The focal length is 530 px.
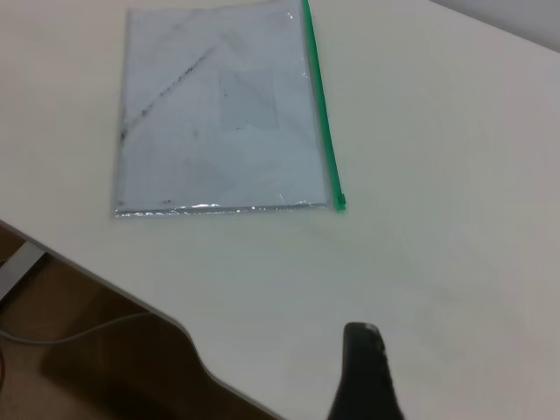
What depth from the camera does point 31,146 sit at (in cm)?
57.1

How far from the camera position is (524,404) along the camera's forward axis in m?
0.46

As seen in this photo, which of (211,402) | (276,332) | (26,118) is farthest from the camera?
(211,402)

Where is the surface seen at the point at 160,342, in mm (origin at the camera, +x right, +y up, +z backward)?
(-273, -306, -1274)

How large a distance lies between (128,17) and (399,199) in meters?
0.41

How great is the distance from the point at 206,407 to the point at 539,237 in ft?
2.88

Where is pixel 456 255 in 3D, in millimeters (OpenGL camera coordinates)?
(182, -41, -537)

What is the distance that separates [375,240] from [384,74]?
23.9 centimetres

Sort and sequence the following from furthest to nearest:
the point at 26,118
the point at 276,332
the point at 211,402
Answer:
the point at 211,402
the point at 26,118
the point at 276,332

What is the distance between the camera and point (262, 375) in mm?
460

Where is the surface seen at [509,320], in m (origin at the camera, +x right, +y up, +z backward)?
(0.220, -0.100, -0.505)

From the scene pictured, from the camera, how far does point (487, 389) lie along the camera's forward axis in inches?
18.45

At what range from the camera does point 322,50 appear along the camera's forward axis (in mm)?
680

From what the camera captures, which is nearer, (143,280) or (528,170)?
(143,280)

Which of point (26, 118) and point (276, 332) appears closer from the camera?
point (276, 332)

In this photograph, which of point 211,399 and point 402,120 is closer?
point 402,120

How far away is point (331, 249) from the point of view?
20.87 inches

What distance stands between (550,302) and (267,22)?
472 mm

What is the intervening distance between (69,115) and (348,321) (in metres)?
0.38

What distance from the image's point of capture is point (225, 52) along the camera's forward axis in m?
0.67

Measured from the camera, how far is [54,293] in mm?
1325

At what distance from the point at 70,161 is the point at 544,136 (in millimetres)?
536

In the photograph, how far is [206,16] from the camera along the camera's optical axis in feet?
2.29
